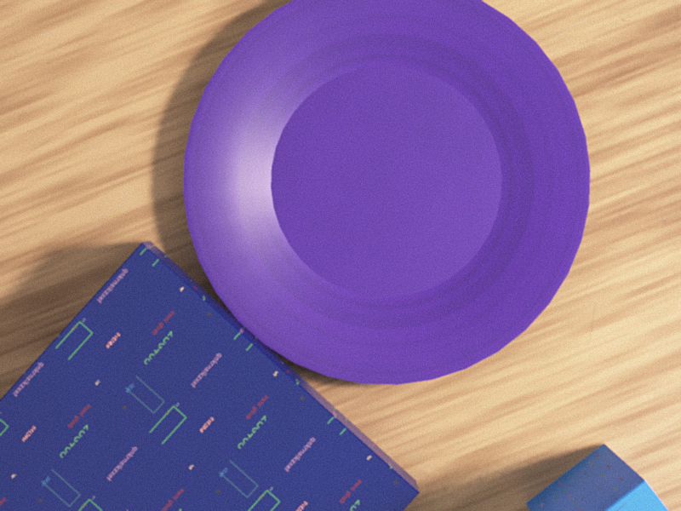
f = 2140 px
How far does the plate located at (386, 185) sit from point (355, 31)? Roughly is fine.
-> 0.1 m
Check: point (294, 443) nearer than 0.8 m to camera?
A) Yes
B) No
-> B)
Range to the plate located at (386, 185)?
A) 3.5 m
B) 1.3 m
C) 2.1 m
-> B)
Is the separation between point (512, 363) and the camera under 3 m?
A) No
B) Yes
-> B)
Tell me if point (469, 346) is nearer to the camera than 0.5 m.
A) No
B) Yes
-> A)
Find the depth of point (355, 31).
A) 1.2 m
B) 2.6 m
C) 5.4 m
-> A)
